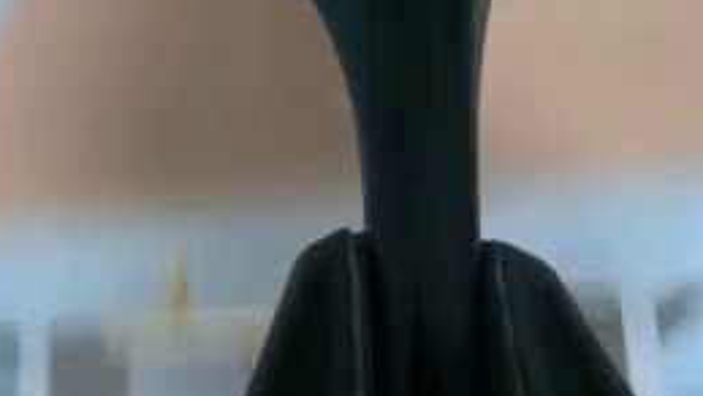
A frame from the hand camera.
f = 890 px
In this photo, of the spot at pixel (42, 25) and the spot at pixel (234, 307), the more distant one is the spot at pixel (234, 307).
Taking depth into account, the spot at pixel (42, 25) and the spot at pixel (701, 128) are eighteen centimetres apart.
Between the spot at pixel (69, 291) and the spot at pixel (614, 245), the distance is twenty-one centimetres.
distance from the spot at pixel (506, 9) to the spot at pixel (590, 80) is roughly three centimetres
